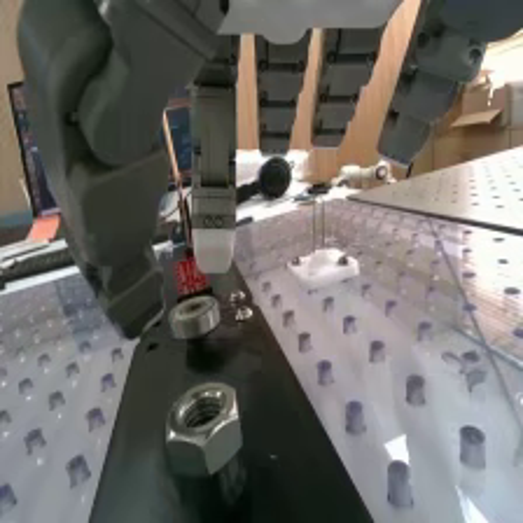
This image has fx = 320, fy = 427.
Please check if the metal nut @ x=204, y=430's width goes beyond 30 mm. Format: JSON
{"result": false}

